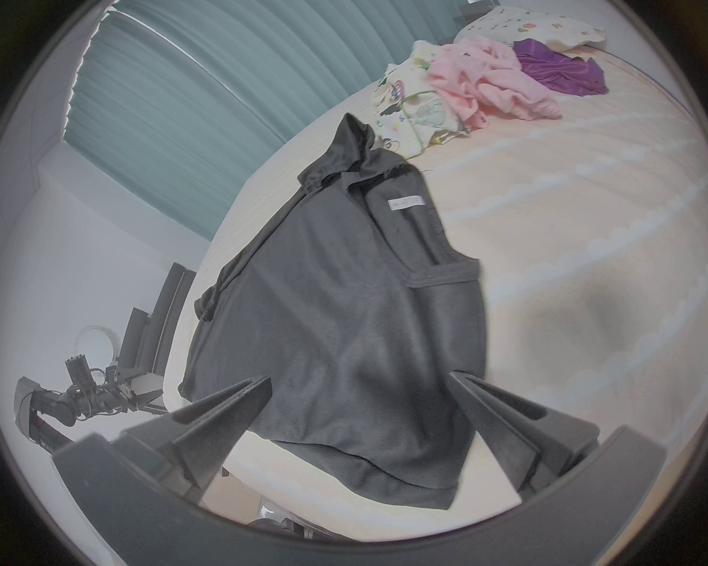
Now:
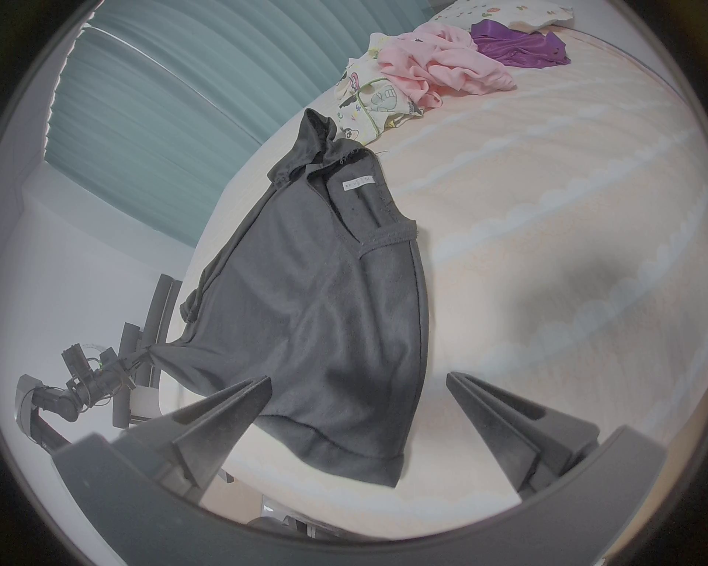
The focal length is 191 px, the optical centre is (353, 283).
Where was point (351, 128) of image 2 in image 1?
[391, 138]
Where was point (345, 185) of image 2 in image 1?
[392, 203]
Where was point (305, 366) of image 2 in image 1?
[344, 393]
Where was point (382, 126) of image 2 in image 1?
[427, 141]
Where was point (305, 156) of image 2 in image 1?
[340, 162]
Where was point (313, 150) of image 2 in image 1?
[351, 157]
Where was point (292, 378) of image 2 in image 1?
[328, 403]
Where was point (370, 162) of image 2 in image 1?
[415, 179]
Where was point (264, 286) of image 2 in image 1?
[294, 298]
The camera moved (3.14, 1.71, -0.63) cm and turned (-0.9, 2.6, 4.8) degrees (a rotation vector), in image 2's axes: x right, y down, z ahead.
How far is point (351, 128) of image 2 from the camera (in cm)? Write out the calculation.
Match in image 1: (391, 138)
Lens distortion: too large to triangulate
Depth ≈ 25.0 cm
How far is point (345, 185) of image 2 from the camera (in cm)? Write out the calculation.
Match in image 1: (392, 203)
Lens distortion: too large to triangulate
Depth ≈ 19.0 cm
